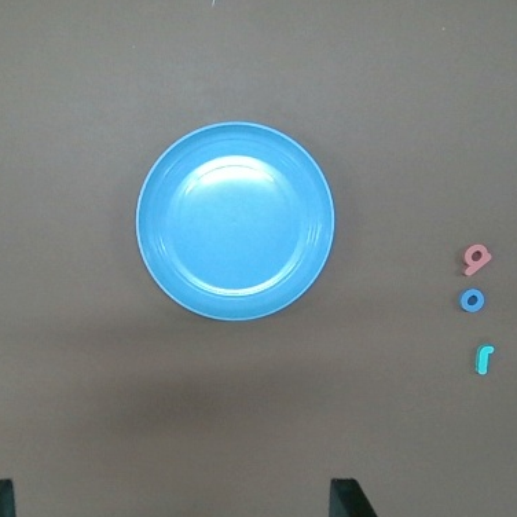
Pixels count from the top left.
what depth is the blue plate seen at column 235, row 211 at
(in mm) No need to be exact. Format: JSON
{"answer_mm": 550}
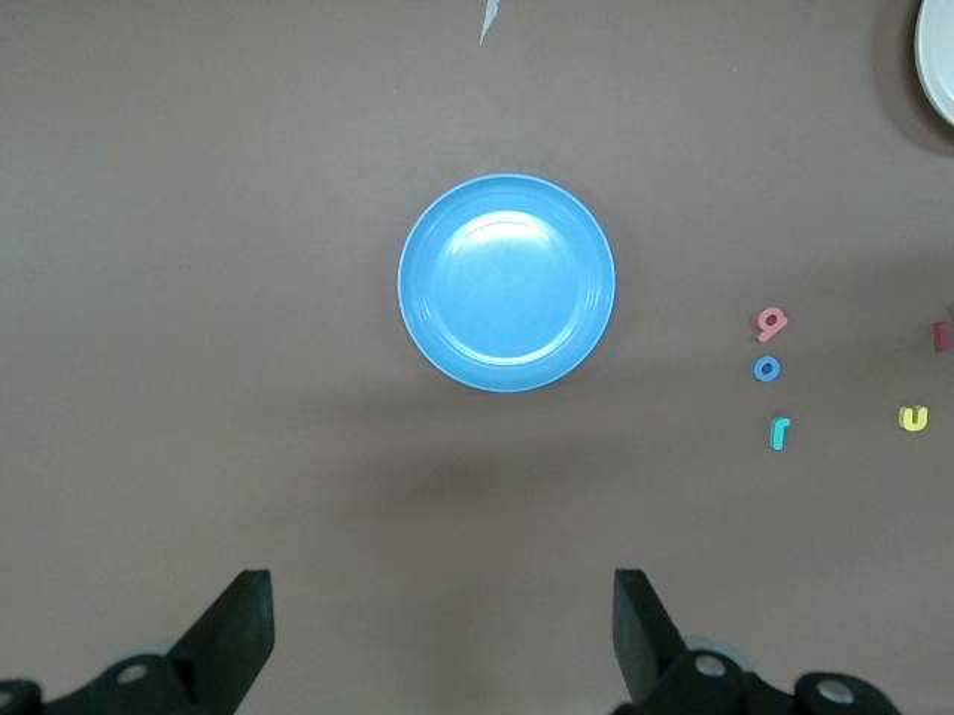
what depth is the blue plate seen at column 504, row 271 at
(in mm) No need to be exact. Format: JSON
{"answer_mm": 543}
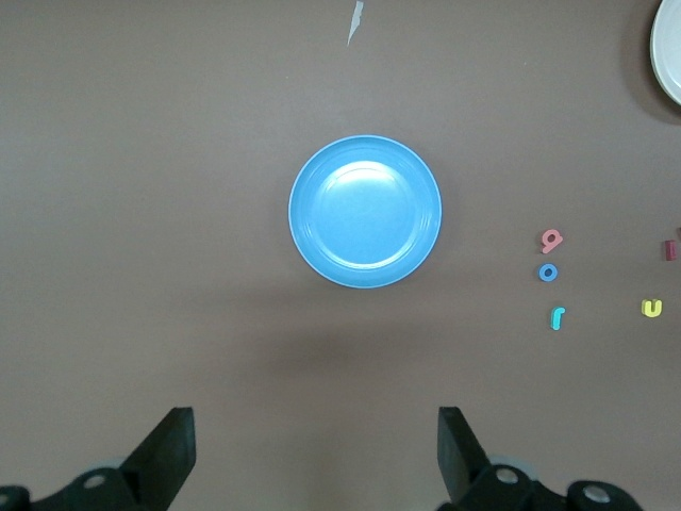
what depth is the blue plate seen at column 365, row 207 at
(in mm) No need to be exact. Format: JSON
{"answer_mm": 552}
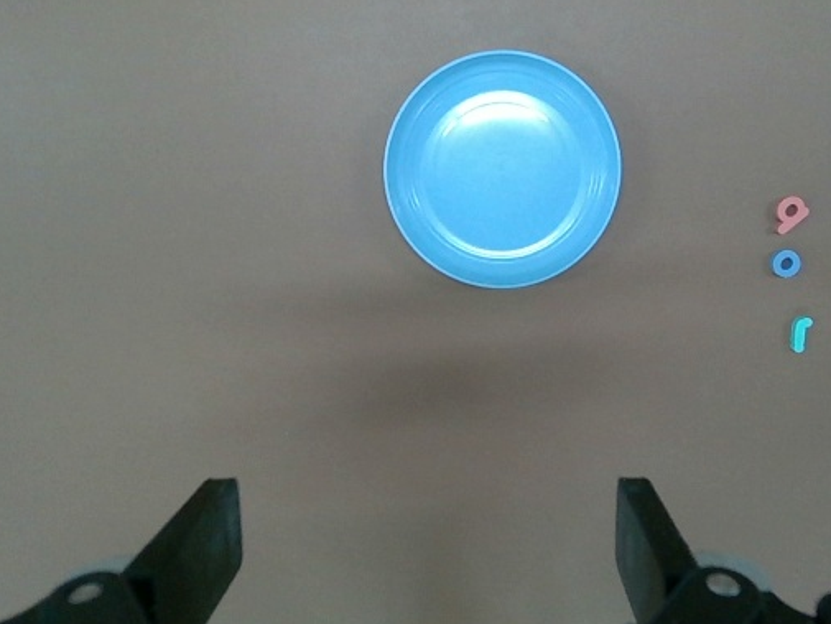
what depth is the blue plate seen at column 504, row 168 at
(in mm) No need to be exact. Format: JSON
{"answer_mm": 551}
